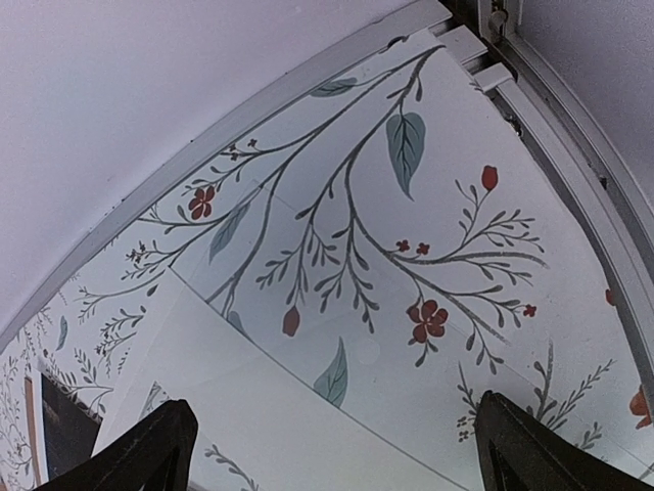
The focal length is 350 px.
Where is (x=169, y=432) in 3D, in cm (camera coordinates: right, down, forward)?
(-4.5, 5.4, 8.2)

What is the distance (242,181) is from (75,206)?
126 mm

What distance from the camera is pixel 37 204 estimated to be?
0.518 ft

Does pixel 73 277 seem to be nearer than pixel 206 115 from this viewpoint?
No

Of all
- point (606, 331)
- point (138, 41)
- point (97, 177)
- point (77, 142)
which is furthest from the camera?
point (97, 177)

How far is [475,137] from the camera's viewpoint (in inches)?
4.42

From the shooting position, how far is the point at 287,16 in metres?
0.134

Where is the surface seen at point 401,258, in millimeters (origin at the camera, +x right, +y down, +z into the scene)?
(24, 5, 115)

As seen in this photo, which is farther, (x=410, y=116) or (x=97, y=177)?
(x=97, y=177)

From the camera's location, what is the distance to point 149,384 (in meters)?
0.146

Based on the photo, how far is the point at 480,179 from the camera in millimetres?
109

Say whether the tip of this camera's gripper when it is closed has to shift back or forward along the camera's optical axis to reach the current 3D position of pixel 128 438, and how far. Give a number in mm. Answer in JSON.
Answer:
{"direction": "back", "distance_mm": 26}

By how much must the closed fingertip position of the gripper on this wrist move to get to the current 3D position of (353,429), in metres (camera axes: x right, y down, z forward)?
(0.007, 0.012, 0.016)

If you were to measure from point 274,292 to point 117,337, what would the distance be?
0.105 m

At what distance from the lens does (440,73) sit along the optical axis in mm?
121

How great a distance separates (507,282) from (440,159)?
48 millimetres

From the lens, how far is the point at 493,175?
0.354 feet

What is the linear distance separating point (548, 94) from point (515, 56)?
0.097 feet

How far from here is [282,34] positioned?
142 mm

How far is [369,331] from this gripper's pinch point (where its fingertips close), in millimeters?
33

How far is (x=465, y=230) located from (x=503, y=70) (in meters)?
0.083

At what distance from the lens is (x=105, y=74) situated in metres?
0.118

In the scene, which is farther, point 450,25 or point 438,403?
point 450,25

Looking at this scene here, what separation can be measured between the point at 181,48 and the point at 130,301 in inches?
4.96

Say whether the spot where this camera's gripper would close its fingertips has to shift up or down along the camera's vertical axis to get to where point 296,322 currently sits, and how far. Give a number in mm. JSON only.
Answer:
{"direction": "up", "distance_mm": 24}

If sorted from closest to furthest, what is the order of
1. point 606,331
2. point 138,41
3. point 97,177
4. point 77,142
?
1. point 606,331
2. point 138,41
3. point 77,142
4. point 97,177

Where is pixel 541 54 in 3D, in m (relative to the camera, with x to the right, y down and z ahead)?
(0.118, -0.105, 0.150)
